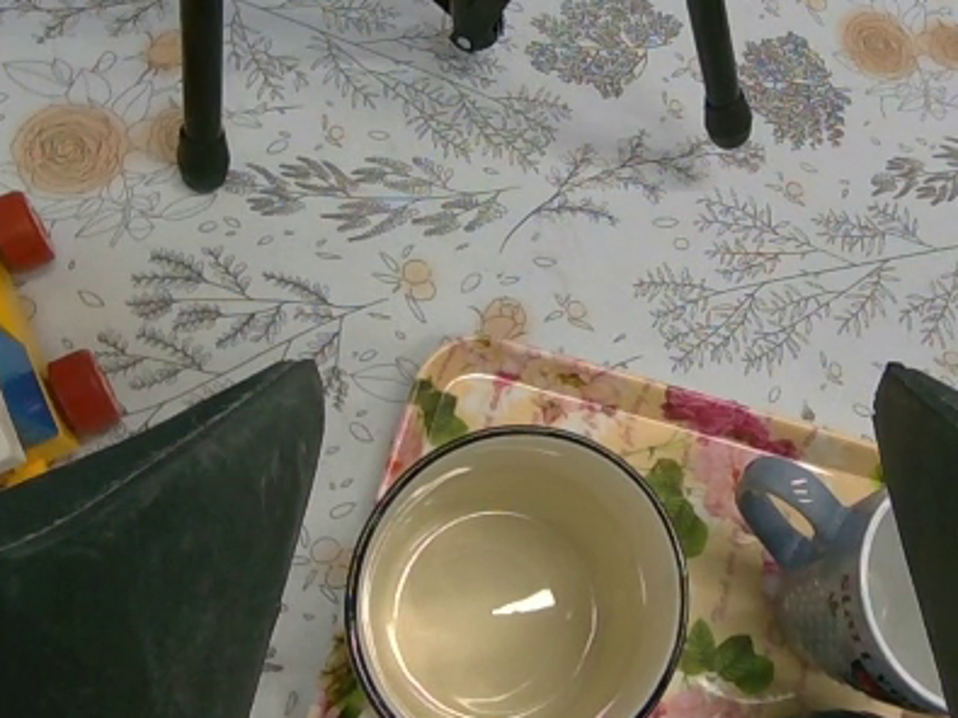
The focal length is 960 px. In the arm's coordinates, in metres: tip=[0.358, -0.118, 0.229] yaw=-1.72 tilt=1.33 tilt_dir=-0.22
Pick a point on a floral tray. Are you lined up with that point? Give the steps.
Floral tray: pixel (690, 440)
Where the gripper would land if it went straight down: (456, 569)
Error right in the picture: about 0.084 m
Error up in the picture: about 0.051 m
Picture right, in the arm's axes = (cos(yaw), sin(yaw)) = (cos(-1.72), sin(-1.72)) = (-0.149, -0.989)
Picture up, in the arm's axes = (-sin(yaw), cos(yaw)) = (0.989, -0.149)
Move = error right * picture right + error up * picture up = 0.084 * (-0.149, -0.989) + 0.051 * (0.989, -0.149) = (0.038, -0.091) m
New position = tip + move = (0.358, -0.118) + (0.038, -0.091) = (0.396, -0.209) m
Length of the move = sqrt(0.038^2 + (-0.091)^2) = 0.099 m
Lined up (within 0.02 m)? 0.099 >= 0.02, so no
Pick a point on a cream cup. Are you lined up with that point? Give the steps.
Cream cup: pixel (517, 578)
Where the gripper would land if it went straight down: (456, 569)
Error right in the picture: about 0.021 m
Error up in the picture: about -0.002 m
Picture right, in the arm's axes = (cos(yaw), sin(yaw)) = (cos(-1.72), sin(-1.72)) = (-0.149, -0.989)
Picture up, in the arm's axes = (-sin(yaw), cos(yaw)) = (0.989, -0.149)
Move = error right * picture right + error up * picture up = 0.021 * (-0.149, -0.989) + (-0.002) * (0.989, -0.149) = (-0.005, -0.020) m
New position = tip + move = (0.358, -0.118) + (-0.005, -0.020) = (0.353, -0.138) m
Length of the move = sqrt((-0.005)^2 + (-0.020)^2) = 0.021 m
Lined up (within 0.02 m)? 0.021 >= 0.02, so no
